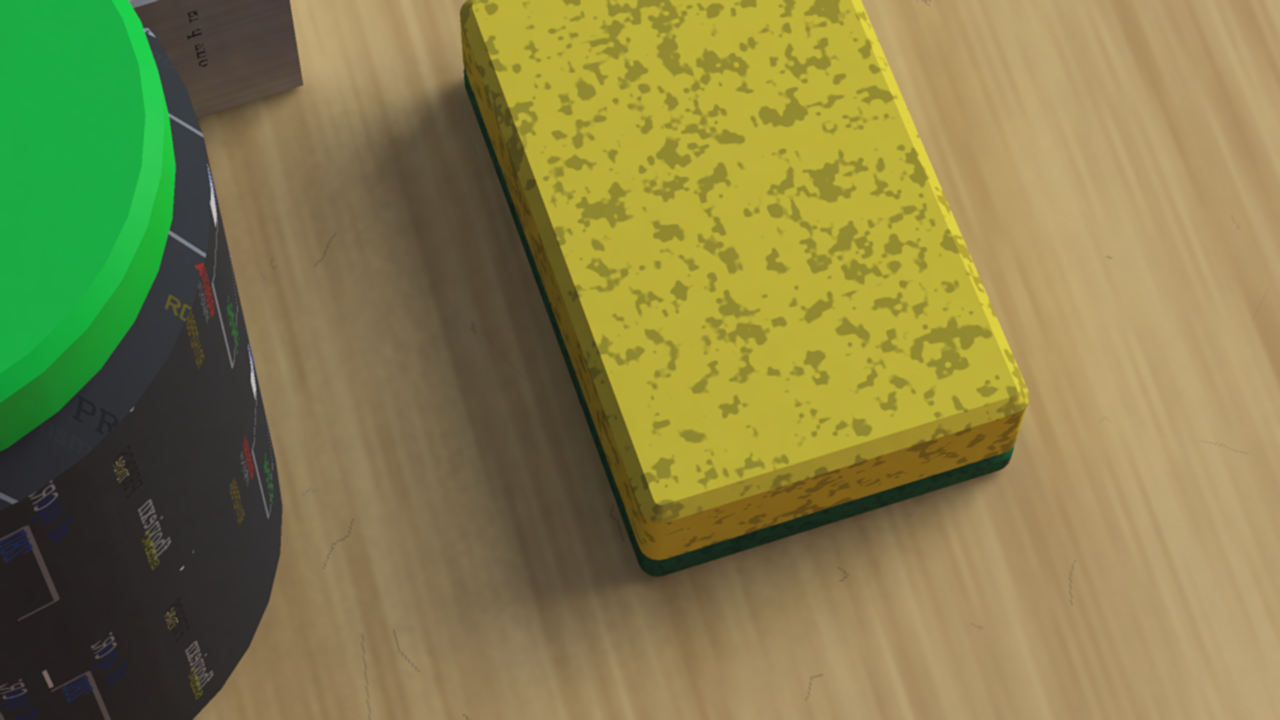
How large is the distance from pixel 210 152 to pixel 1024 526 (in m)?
0.143

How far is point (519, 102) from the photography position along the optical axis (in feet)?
1.618

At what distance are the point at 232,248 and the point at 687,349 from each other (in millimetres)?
81

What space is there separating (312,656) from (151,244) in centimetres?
12.2

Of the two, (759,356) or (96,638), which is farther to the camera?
(759,356)

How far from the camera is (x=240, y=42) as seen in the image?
1.650 feet

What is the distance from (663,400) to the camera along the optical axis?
0.472m

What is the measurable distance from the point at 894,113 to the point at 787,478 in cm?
6.3

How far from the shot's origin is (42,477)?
37.5 cm

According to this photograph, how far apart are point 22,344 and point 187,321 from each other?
0.095 feet

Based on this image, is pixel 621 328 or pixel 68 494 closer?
pixel 68 494

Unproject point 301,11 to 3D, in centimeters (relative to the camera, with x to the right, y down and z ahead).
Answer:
(-5.6, -5.7, 52.8)

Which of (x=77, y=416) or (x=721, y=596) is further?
(x=721, y=596)

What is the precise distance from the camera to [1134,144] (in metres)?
0.520

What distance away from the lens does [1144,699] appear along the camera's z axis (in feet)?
1.576

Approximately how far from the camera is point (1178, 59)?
1.728 ft

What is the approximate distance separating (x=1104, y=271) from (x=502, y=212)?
0.317 ft

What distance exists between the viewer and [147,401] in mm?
383

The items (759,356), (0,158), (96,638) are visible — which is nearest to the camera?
(0,158)

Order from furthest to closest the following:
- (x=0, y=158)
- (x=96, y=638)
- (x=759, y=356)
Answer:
(x=759, y=356) > (x=96, y=638) > (x=0, y=158)

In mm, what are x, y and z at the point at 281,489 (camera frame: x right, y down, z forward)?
(-55, 20, 492)

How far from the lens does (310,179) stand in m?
0.515

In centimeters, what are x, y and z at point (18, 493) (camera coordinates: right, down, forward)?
(-7.3, 1.6, 37.4)
